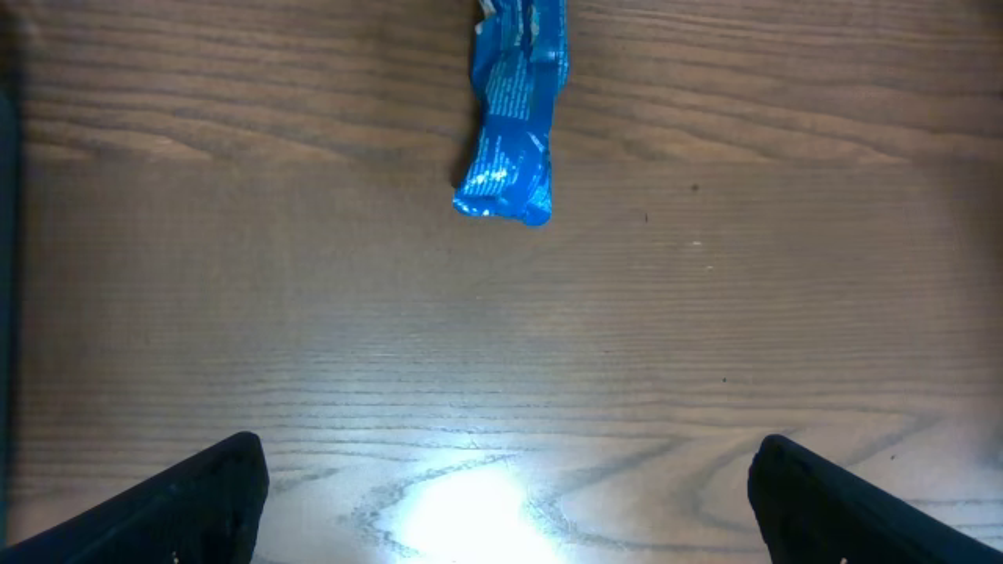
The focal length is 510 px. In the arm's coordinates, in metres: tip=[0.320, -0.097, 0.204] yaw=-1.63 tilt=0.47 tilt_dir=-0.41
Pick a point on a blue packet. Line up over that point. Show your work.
Blue packet: at (521, 69)
Where the gripper would land: (443, 332)
Gap right in the picture ≈ 0.039 m
Gap up in the picture ≈ 0.148 m
Picture right, in the arm's axes = (cos(yaw), sin(yaw)) = (cos(-1.63), sin(-1.63)) = (-0.059, -0.998)
Picture up, in the arm's axes = (-sin(yaw), cos(yaw)) = (0.998, -0.059)
Move = gap right × picture right + gap up × picture up = 0.039 × (-0.059, -0.998) + 0.148 × (0.998, -0.059) = (0.145, -0.048) m
New position = tip + move = (0.320, -0.097) + (0.145, -0.048) = (0.465, -0.145) m
Distance to move = √(0.145² + (-0.048)²) = 0.153 m
Lined up before moving (within 0.02 m)? 0.153 ≥ 0.02, so no
